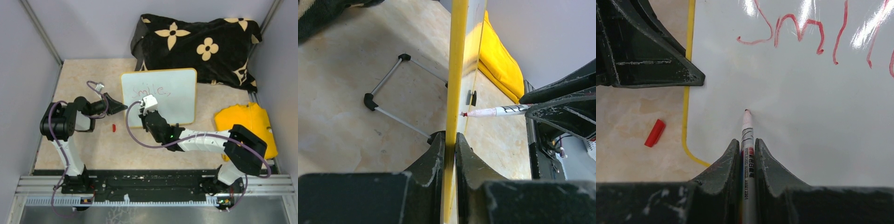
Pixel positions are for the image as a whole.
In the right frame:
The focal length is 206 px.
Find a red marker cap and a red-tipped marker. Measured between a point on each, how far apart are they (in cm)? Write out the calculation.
Red marker cap: pixel (654, 132), depth: about 30.1 cm
Red-tipped marker: pixel (747, 137), depth: about 14.1 cm
Gap across the image: about 14.3 cm
Depth gap = 30.1 - 14.1 = 16.0 cm
Straight-line distance = sqrt(gap across the image^2 + depth gap^2) = sqrt(14.3^2 + 16.0^2) = 21.5 cm
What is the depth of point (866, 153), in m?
0.196
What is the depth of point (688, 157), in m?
0.290
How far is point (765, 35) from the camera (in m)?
0.178
